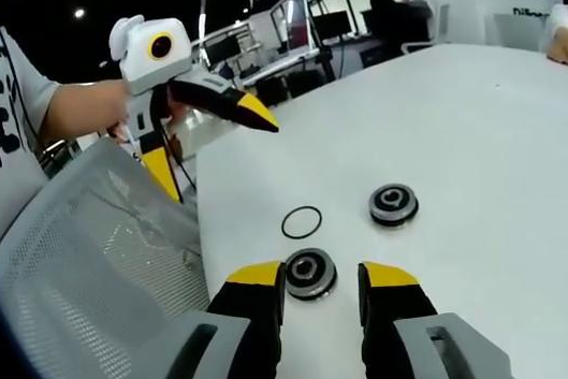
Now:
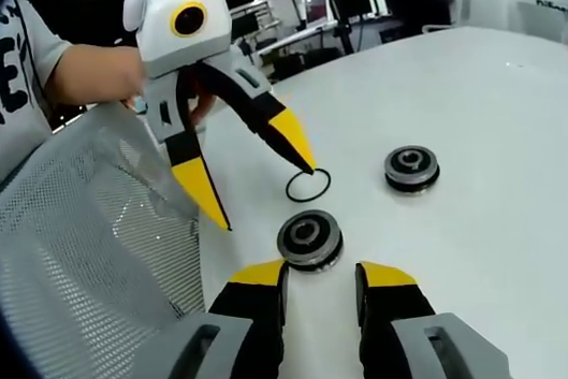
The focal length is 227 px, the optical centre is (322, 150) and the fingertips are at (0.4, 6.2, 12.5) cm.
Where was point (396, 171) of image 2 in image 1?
[380, 209]
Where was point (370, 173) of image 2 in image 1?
[357, 209]
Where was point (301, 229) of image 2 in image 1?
[300, 266]
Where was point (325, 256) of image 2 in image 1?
[323, 287]
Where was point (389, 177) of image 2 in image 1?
[373, 215]
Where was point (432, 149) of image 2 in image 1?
[411, 186]
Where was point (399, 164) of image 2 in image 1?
[382, 203]
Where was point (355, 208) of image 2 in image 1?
[346, 242]
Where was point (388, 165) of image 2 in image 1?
[372, 204]
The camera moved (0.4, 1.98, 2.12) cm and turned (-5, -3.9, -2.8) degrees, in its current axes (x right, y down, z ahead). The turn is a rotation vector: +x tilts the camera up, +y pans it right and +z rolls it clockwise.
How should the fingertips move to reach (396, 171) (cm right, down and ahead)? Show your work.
Match in image 1: (380, 209)
Lens distortion: too large to triangulate
Depth ≈ 15.9 cm
Right of the camera ≈ 5.4 cm
Down from the camera ≈ 1.5 cm
From the fingertips = (right, down, depth) - fingertips = (5.4, 1.5, 15.9) - (0.4, 6.2, 12.5) = (5.0, -4.7, 3.4) cm
Between the fingers? no
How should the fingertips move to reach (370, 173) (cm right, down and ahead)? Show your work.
Match in image 1: (357, 209)
Lens distortion: too large to triangulate
Depth ≈ 19.2 cm
Right of the camera ≈ 4.2 cm
Down from the camera ≈ 2.0 cm
From the fingertips = (right, down, depth) - fingertips = (4.2, 2.0, 19.2) - (0.4, 6.2, 12.5) = (3.8, -4.2, 6.7) cm
Between the fingers? no
